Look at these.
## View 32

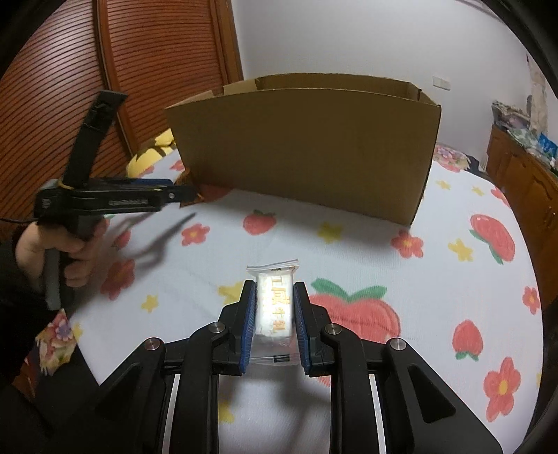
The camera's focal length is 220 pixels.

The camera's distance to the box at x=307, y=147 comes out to 18.3 cm.
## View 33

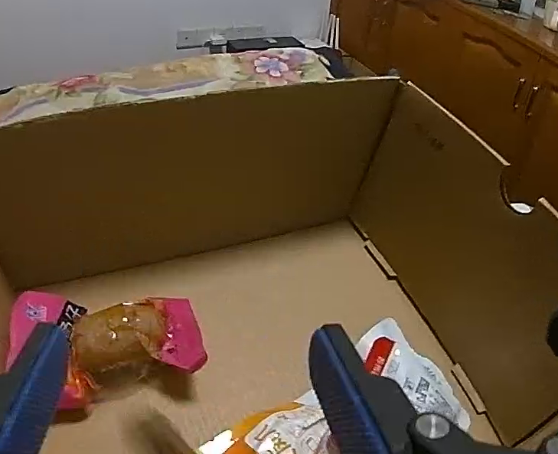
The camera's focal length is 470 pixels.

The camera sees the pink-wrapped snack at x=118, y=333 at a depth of 24.4 cm.
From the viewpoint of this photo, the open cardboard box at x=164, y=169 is 28.2 cm away.
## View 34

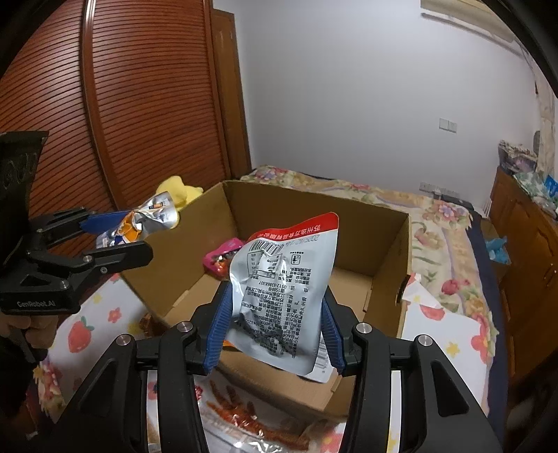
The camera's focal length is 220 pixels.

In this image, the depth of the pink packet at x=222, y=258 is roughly 35.5 cm.
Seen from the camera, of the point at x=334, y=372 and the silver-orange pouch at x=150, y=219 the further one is the point at x=334, y=372.
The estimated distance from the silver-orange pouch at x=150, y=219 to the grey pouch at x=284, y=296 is 11.3 cm.
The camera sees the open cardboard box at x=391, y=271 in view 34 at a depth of 22.4 cm.
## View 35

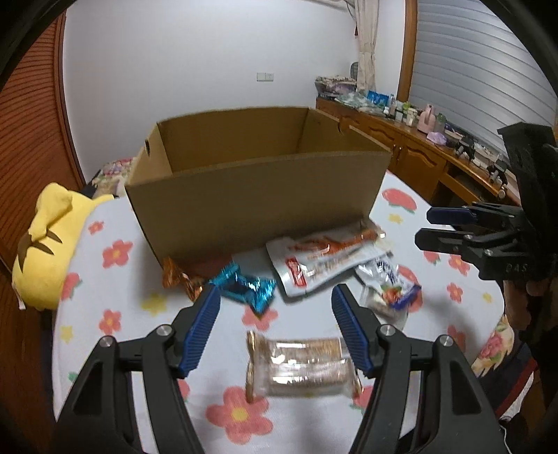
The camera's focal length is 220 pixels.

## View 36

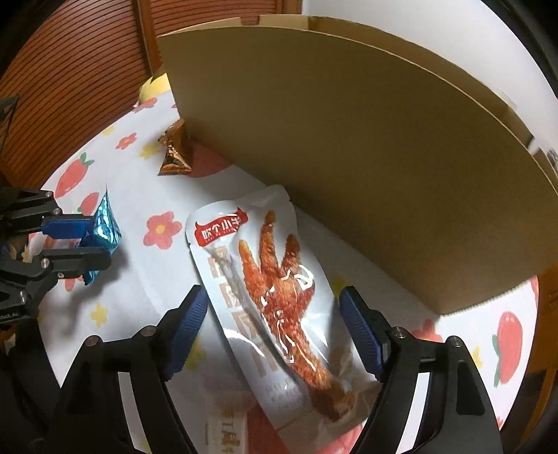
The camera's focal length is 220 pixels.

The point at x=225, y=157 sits 19.0 cm from the camera.
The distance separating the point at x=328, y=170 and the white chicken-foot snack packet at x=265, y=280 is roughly 6.9 cm.
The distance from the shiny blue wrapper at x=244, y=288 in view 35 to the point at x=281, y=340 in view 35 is 6.8 cm.
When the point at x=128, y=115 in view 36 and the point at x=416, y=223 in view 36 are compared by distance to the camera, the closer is the point at x=416, y=223 in view 36.
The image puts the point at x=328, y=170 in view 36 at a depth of 10.9 cm.
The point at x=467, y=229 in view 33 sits 28.6 cm from the camera.
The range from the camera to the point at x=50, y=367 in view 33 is 9.6 cm.
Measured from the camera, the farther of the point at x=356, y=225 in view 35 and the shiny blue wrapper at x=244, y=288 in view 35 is the point at x=356, y=225 in view 35.
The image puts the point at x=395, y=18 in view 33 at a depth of 176.9 cm.
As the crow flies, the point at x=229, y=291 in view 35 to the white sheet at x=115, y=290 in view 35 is 15.2 cm.
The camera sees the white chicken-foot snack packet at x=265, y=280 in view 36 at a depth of 11.8 cm.
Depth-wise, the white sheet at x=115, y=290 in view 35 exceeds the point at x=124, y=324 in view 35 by 2.9 cm.
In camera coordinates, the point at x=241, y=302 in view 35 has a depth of 21.7 cm.
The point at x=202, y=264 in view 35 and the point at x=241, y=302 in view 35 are 7.1 cm apart.
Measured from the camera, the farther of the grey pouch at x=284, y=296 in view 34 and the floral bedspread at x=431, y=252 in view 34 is the floral bedspread.
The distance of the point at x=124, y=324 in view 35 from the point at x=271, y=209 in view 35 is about 21.3 cm.
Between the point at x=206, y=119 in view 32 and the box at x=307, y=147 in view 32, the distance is 11.9 cm.
